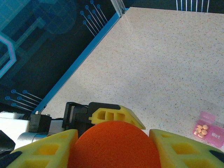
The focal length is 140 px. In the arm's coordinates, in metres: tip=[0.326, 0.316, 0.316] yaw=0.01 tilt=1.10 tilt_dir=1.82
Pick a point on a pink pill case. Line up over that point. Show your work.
Pink pill case: at (209, 130)
Where the gripper would land: (114, 136)
Offset right in the picture ~ 0.101 m
Offset up in the picture ~ 0.059 m
Picture right, in the arm's axes = (cos(yaw), sin(yaw)) = (cos(0.01), sin(0.01)) = (1.000, 0.010)
Picture up, in the arm's axes = (-sin(yaw), cos(yaw)) = (-0.010, 1.000)
Move = offset right * picture right + offset up * picture up = 0.101 * (1.000, 0.010) + 0.059 * (-0.010, 1.000) = (0.100, 0.060) m
Target = tip + move = (0.326, 0.316) + (0.100, 0.060) = (0.426, 0.376) m
Length of the move = sqrt(0.100**2 + 0.060**2) = 0.117 m
Lined up before moving (within 0.02 m)? 0.117 >= 0.02, so no
